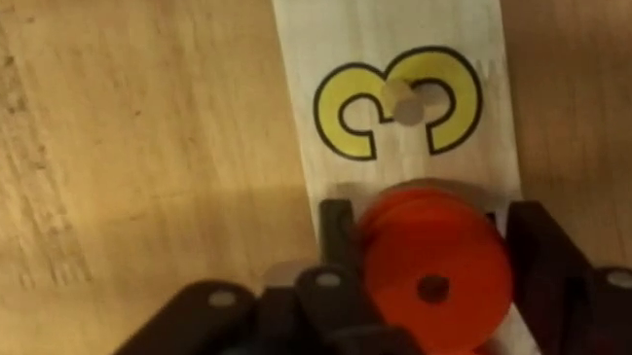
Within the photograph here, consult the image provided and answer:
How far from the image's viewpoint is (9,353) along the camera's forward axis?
214mm

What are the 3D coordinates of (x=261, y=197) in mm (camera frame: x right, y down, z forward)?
(-15, 6, 197)

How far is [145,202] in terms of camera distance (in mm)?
199

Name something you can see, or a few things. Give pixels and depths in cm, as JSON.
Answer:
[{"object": "wooden board", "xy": [397, 10], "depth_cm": 17.9}]

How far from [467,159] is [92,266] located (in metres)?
0.109

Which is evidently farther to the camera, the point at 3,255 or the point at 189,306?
the point at 3,255

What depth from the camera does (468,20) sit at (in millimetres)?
179

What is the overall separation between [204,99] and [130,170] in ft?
0.096

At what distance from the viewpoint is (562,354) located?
13.9 cm

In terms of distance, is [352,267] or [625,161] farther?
[625,161]

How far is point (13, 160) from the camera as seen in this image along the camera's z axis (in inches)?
7.78

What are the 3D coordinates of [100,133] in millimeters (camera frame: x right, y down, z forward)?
(-59, -12, 194)

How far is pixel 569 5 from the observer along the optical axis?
0.179 metres

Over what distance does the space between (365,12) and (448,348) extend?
84mm

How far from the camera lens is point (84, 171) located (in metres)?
0.197

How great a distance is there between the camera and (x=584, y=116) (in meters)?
0.186

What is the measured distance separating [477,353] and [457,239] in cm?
3.8

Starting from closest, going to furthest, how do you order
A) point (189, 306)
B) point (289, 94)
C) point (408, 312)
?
point (189, 306), point (408, 312), point (289, 94)
